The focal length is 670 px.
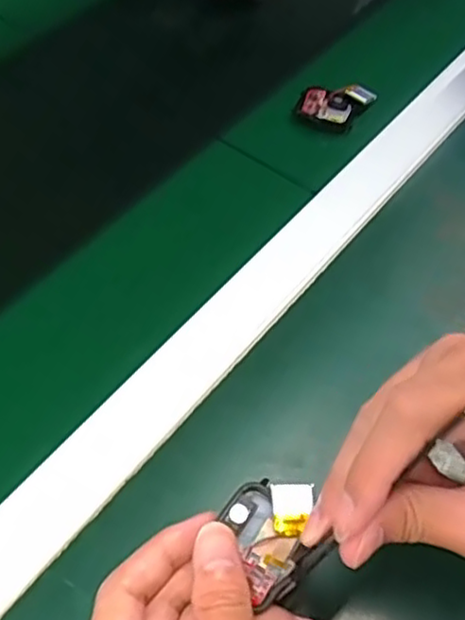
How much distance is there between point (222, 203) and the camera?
0.463m

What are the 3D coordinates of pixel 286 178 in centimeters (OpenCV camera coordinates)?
(4.0, -9.5, 47.4)

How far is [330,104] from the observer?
51.1cm

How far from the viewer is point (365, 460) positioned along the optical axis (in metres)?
0.236

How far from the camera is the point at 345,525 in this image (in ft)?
0.792

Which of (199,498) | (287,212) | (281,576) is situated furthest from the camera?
(287,212)

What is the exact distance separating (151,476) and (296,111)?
295 millimetres

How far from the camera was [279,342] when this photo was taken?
0.394 meters

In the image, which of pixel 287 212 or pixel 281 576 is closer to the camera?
pixel 281 576

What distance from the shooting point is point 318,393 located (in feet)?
1.233

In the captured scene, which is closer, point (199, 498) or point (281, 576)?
point (281, 576)

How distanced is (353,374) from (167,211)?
0.171 metres

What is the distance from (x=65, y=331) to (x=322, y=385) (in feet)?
0.523

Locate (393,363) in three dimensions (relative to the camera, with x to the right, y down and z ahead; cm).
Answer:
(9.4, 3.1, 38.5)

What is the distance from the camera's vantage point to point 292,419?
367 mm

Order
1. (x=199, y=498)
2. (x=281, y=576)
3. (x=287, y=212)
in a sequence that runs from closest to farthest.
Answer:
(x=281, y=576)
(x=199, y=498)
(x=287, y=212)

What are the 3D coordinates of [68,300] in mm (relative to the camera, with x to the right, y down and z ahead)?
(-100, -7, 417)

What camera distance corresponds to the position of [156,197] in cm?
45.9

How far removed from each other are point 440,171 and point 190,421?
0.833 ft

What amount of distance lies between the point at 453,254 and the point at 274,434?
6.73 inches

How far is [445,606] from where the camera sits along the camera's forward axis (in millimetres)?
319

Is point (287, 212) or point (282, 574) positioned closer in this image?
point (282, 574)

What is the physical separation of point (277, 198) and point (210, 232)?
0.056 m
